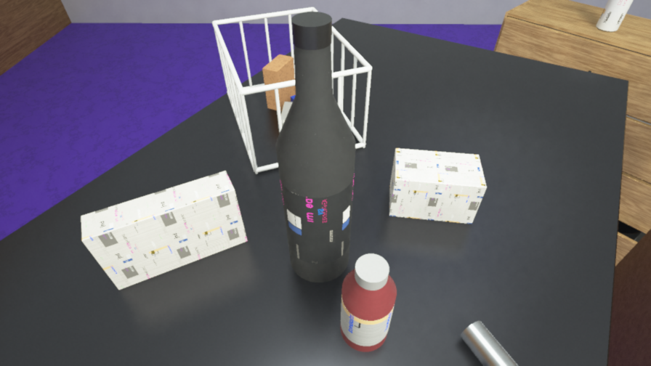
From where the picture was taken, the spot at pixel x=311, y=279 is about 45.4 centimetres away.
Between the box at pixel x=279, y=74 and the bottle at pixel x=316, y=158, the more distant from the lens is the box.
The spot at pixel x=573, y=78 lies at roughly 81.2 centimetres from the camera.
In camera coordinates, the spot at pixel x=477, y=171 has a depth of 49.1 centimetres.
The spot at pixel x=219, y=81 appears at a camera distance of 252.7 centimetres.
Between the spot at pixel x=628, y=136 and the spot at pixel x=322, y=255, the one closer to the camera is the spot at pixel x=322, y=255.
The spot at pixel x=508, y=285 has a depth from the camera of 45.2 centimetres.
